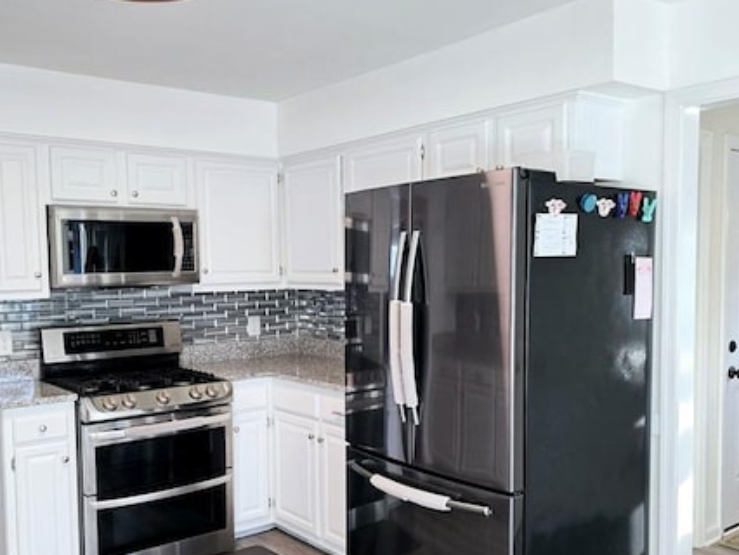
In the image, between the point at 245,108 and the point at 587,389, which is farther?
the point at 245,108

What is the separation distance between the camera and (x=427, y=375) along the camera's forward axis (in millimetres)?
2766

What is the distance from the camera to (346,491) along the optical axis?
132 inches

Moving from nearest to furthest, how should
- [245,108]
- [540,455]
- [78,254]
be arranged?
[540,455], [78,254], [245,108]

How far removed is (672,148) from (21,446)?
115 inches

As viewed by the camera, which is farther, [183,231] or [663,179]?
[183,231]

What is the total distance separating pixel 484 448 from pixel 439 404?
9.4 inches

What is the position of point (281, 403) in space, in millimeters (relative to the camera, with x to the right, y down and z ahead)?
(-465, 668, 3983)

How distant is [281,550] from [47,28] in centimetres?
266

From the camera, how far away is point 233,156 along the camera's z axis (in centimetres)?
427

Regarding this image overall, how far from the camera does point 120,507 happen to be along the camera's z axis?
3396 mm

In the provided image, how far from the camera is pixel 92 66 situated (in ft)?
11.6

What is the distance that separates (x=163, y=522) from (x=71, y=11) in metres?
2.29

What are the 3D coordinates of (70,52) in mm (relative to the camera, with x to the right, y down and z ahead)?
(-1297, -970, 3300)

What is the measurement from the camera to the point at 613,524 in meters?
2.84

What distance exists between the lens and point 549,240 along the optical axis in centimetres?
256

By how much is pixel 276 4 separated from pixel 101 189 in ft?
4.93

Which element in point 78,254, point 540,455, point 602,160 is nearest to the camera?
point 540,455

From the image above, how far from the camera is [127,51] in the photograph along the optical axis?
3311 millimetres

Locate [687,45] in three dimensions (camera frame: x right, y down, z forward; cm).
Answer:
(116, -84, 293)

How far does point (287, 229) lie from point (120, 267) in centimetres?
106

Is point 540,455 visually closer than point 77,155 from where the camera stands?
Yes

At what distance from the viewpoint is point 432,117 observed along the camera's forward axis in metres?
3.44
